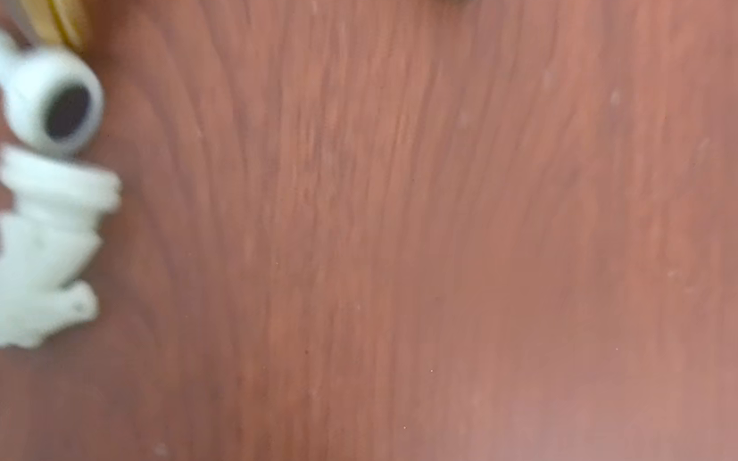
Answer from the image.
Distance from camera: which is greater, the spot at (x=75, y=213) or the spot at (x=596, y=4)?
The spot at (x=596, y=4).
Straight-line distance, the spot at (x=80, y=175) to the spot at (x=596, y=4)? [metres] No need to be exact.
0.10 m.
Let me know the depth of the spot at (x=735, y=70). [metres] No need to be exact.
0.13 m.
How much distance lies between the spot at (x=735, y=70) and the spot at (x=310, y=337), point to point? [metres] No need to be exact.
0.10 m.
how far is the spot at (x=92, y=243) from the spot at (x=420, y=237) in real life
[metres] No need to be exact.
0.06 m.
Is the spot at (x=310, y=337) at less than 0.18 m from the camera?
Yes.
